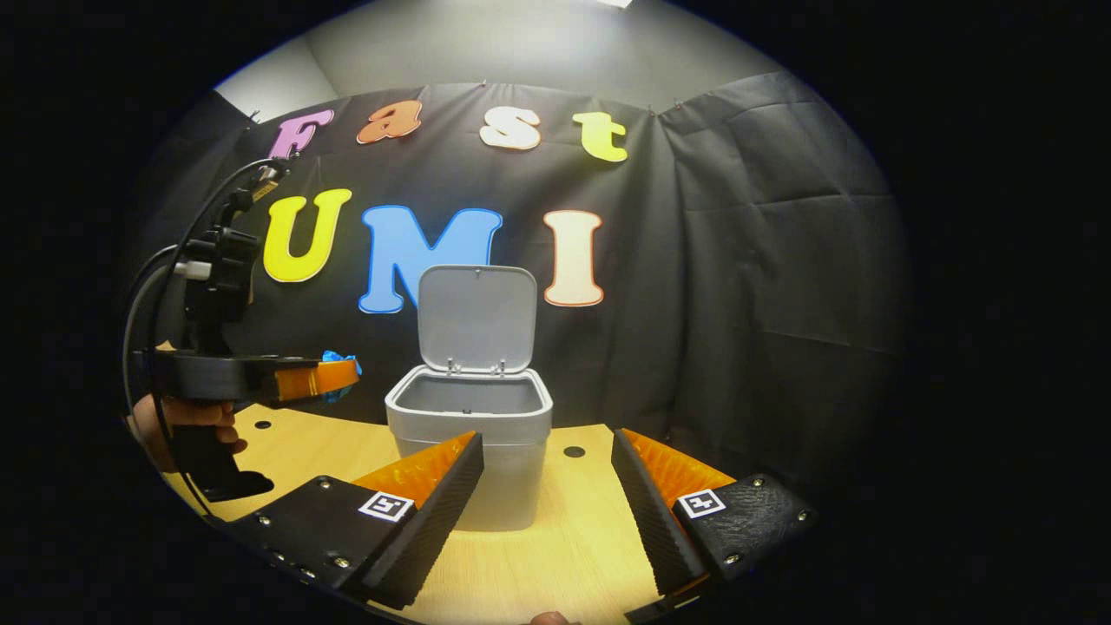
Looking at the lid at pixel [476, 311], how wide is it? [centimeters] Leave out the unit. 19.8
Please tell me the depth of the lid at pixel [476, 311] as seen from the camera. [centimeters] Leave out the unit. 44.8
